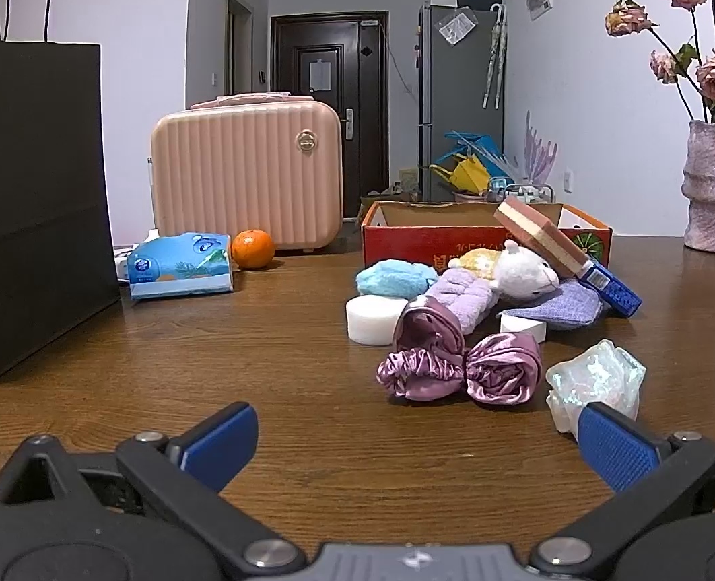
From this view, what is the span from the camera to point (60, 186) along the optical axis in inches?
19.10

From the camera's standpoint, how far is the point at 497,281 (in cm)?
46.4

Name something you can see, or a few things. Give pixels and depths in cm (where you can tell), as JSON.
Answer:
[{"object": "orange", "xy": [252, 248], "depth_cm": 70.8}, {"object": "lilac towel", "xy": [462, 296]}, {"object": "crumpled pale bag", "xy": [596, 378], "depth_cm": 27.8}, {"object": "purple cloth", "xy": [564, 303], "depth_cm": 43.4}, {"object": "tissue pack", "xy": [179, 263], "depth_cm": 59.5}, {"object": "red cardboard box", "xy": [482, 235]}]

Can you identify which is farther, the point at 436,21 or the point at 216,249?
the point at 436,21

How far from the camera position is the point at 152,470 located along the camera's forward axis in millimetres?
83

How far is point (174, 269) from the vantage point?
594mm

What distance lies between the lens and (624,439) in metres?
0.106

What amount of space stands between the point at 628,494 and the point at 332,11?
17.202 feet

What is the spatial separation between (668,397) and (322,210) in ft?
1.852

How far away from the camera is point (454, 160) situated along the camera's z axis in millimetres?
3029

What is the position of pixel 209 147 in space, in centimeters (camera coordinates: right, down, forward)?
(-23.2, -21.8, 73.4)

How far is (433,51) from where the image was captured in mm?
3015

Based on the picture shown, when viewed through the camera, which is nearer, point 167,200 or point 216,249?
point 216,249

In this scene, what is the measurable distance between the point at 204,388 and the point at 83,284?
265 mm

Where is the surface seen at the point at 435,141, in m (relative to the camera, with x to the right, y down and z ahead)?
(0.498, -0.980, 3.187)

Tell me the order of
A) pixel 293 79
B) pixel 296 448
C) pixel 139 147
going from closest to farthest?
1. pixel 296 448
2. pixel 139 147
3. pixel 293 79

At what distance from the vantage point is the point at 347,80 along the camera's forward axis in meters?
4.748

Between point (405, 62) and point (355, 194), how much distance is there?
57.22 inches
